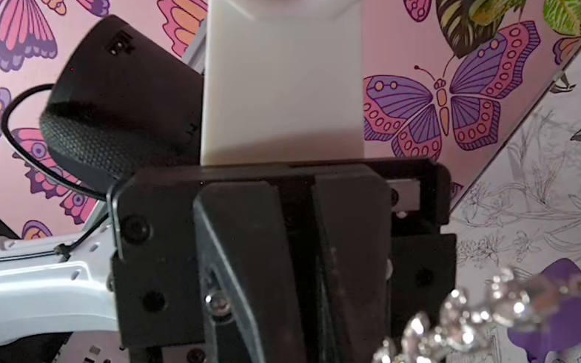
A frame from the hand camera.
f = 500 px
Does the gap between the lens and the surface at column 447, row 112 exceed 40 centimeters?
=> yes
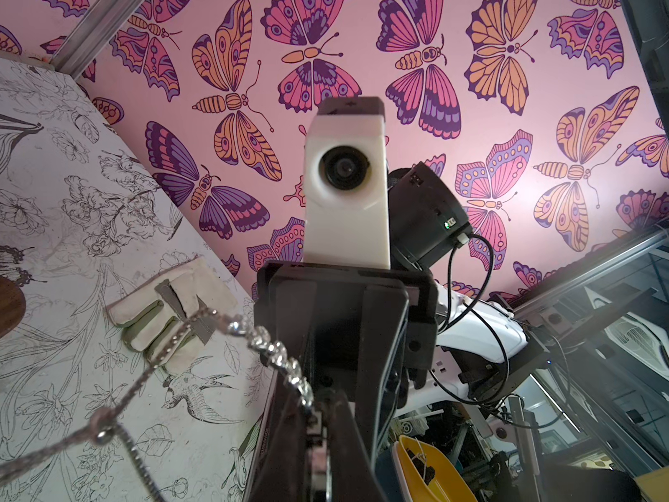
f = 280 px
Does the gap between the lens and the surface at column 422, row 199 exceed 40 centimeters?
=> no
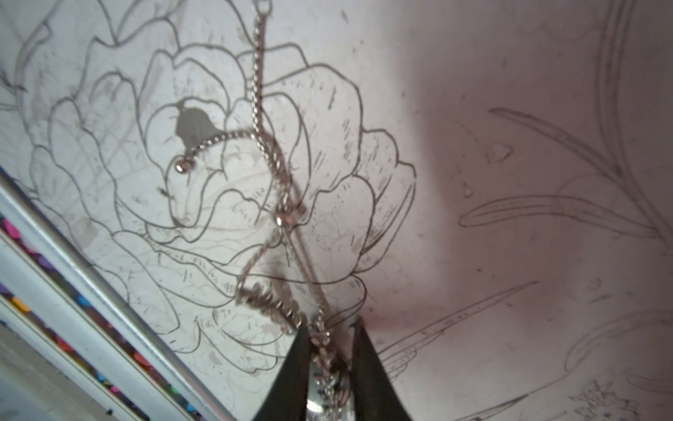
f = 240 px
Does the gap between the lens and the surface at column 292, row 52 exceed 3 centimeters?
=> yes
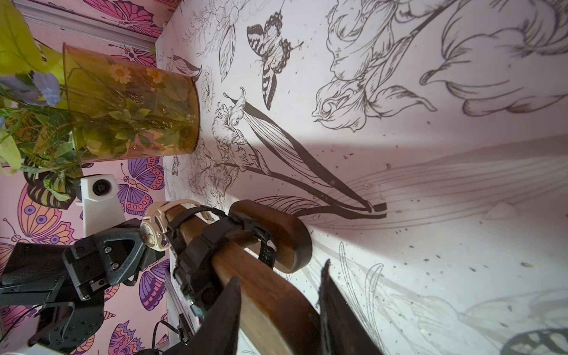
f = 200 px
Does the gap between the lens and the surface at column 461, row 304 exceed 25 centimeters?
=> no
